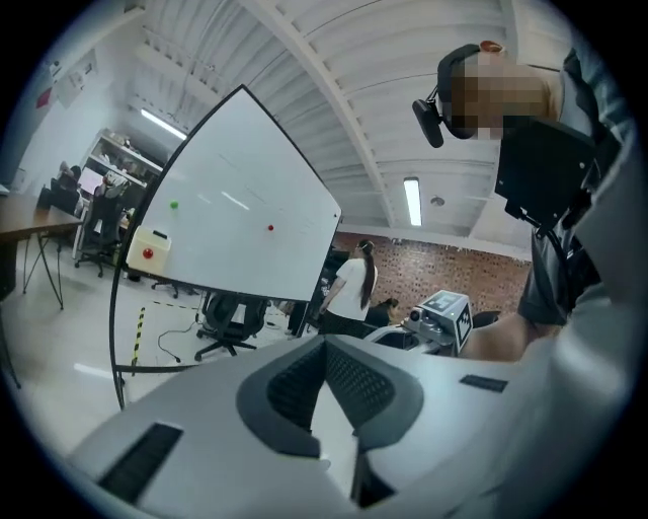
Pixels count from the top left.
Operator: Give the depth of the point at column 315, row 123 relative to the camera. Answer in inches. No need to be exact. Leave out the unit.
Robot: 80
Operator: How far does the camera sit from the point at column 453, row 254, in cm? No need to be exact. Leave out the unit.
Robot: 316
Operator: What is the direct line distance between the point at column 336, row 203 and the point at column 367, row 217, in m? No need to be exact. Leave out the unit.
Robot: 3.45
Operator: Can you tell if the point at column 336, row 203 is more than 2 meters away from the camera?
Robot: No
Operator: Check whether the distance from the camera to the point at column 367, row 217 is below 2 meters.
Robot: No
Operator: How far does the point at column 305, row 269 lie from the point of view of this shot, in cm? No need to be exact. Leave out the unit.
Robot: 132
